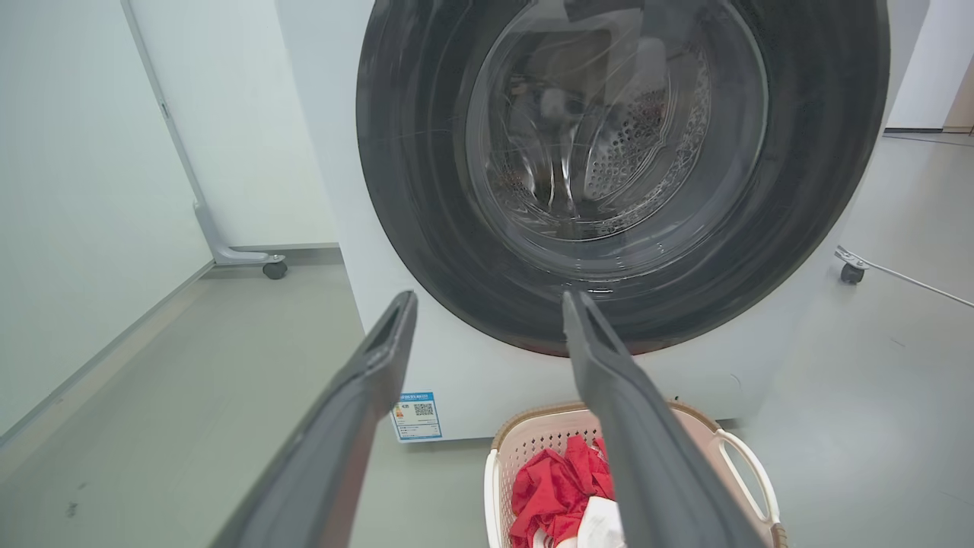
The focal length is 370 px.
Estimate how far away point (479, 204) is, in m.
0.39
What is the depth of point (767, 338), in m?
0.51
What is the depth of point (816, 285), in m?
0.46
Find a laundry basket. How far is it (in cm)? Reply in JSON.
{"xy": [542, 427], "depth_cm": 50.5}
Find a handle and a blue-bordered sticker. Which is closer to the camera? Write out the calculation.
Handle: at (725, 436), depth ≈ 44.6 cm
Blue-bordered sticker: at (414, 412), depth ≈ 56.0 cm
Comparison: 44.6 < 56.0
Closer to the camera: handle
